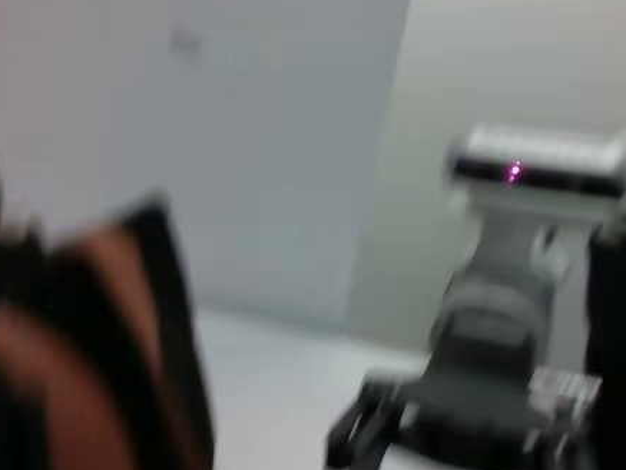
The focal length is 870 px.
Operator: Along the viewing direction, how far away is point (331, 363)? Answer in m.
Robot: 0.785 m
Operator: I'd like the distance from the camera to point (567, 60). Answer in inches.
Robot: 72.0 in
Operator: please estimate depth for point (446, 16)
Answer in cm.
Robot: 181.8 cm
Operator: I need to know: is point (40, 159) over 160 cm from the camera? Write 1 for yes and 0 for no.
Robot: 0
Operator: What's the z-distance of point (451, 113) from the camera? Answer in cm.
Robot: 184.2 cm
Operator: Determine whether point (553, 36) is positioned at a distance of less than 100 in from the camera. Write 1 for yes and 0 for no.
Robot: 1
